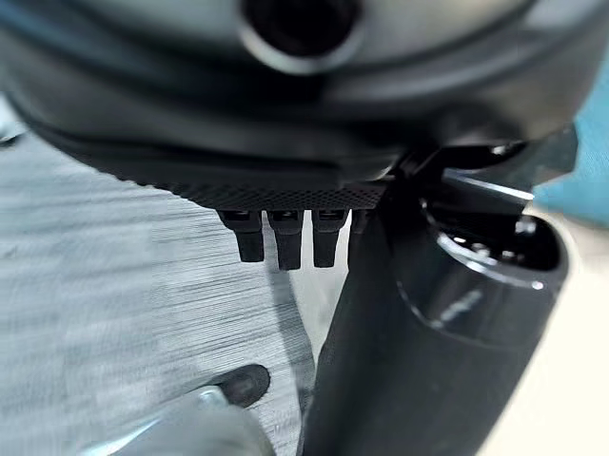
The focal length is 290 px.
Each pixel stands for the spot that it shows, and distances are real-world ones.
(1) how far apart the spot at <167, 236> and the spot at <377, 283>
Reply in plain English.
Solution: Looks like 66.7 centimeters.
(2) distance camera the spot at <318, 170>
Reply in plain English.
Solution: 6.5 centimeters from the camera.
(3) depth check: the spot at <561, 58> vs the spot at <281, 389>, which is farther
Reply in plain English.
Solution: The spot at <281, 389> is further.
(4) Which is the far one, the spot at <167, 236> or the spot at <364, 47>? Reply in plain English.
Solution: The spot at <167, 236> is the more distant one.
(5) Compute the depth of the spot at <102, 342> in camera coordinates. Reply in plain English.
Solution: Maybe 53.0 centimeters.
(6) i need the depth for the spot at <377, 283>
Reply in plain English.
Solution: That's 6.3 centimeters.
